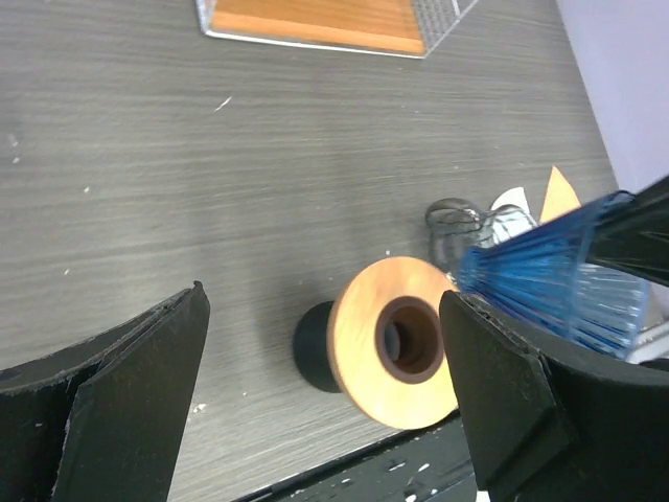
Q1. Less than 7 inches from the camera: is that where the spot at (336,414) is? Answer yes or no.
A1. No

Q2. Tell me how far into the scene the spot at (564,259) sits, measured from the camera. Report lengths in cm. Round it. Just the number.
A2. 21

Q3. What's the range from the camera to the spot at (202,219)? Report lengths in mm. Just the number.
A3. 389

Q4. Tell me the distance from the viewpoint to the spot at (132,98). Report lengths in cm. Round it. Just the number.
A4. 39

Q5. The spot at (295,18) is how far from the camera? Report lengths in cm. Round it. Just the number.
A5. 48

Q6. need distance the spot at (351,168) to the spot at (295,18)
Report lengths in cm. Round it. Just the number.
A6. 19

